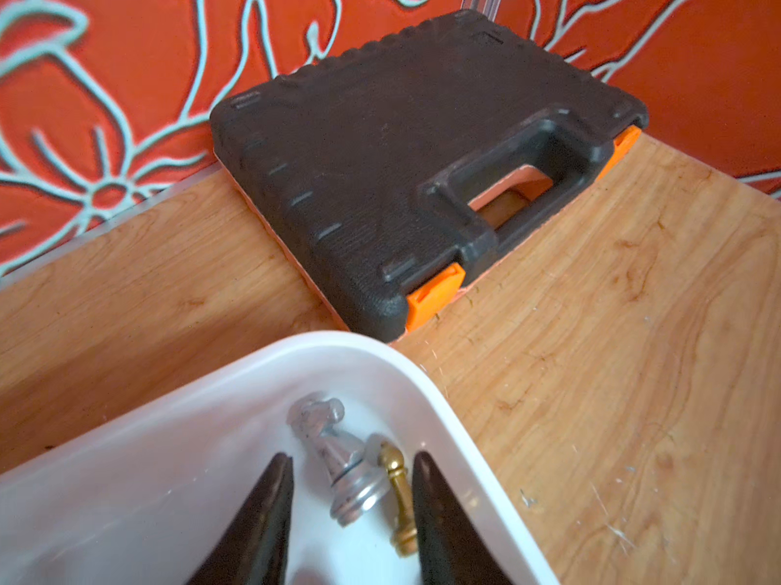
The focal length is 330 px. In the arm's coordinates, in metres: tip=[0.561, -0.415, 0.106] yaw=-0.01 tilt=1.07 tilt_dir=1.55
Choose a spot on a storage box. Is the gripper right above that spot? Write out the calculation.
Storage box: at (409, 369)
Spot straight below the gripper: (347, 485)
Error right in the picture ≈ 0.023 m
Error up in the picture ≈ 0.032 m
Picture right, in the arm's axes = (cos(yaw), sin(yaw)) = (cos(-0.01), sin(-0.01)) = (1.000, -0.010)
Picture up, in the arm's axes = (-sin(yaw), cos(yaw)) = (0.010, 1.000)
Move = error right * picture right + error up * picture up = 0.023 * (1.000, -0.010) + 0.032 * (0.010, 1.000) = (0.023, 0.032) m
Goal = tip + move = (0.561, -0.415) + (0.023, 0.032) = (0.584, -0.383) m
Length of the move = sqrt(0.023^2 + 0.032^2) = 0.039 m
Lined up (within 0.02 m)? 0.039 >= 0.02, so no
